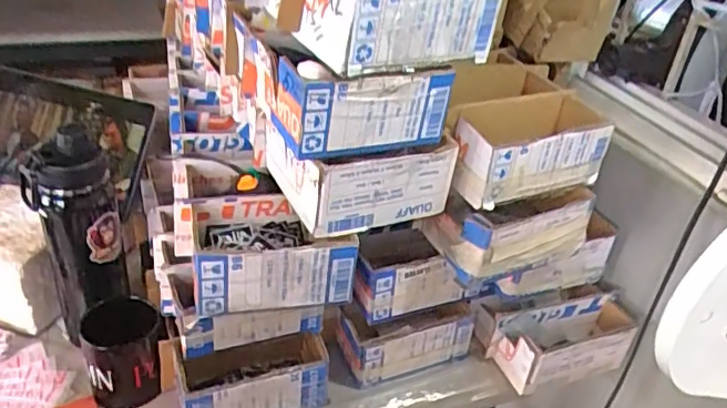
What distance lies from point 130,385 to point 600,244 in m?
0.58

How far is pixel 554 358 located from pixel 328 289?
11.77 inches

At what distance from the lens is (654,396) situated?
79.4cm

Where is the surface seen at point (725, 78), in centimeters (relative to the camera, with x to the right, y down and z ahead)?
(51.2, -17.8, 87.4)

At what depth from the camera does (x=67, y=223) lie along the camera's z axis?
0.69 metres

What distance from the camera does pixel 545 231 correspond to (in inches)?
25.98

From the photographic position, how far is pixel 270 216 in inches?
25.83

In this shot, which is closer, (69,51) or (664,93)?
(664,93)

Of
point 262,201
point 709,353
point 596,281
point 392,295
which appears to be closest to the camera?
point 709,353

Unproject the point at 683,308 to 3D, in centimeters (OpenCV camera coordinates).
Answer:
(12.8, 4.2, 24.8)

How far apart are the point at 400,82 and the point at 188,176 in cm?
28.2

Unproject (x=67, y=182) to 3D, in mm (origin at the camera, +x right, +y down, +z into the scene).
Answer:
(-309, -22, 643)

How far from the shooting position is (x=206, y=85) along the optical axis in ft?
2.69

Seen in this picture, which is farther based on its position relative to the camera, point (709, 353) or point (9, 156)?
point (9, 156)

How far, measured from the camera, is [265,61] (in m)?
0.57

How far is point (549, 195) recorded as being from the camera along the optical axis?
0.68 m

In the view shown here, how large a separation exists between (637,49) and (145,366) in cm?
74.3

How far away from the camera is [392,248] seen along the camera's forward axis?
2.639 feet

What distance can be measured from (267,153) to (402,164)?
0.16 metres

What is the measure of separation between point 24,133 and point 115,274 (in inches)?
10.00

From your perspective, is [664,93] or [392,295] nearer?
[392,295]

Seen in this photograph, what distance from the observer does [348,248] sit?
0.59 m

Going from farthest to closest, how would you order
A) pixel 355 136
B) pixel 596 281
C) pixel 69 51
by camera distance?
pixel 69 51 → pixel 596 281 → pixel 355 136
